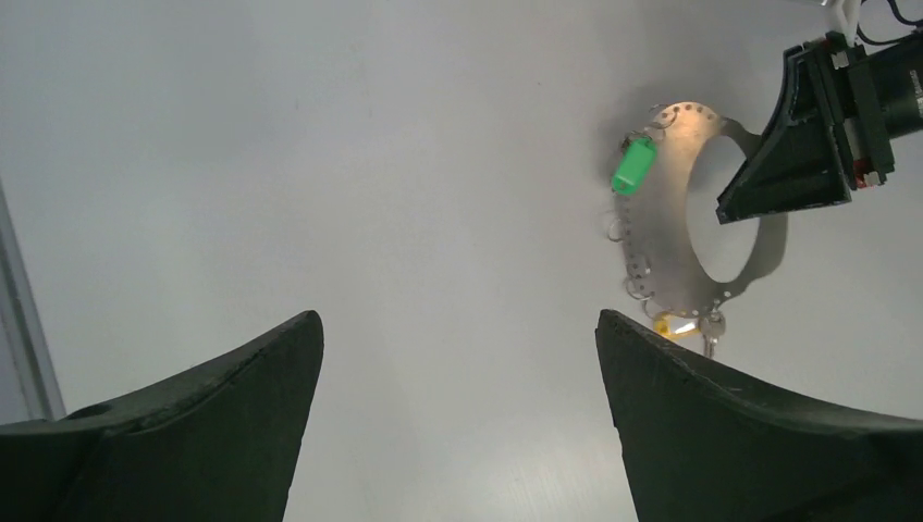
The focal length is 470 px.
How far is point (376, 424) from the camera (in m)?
0.380
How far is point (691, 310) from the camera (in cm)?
40.8
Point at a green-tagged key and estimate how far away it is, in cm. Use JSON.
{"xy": [639, 157], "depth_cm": 38.9}
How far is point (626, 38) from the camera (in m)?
0.421
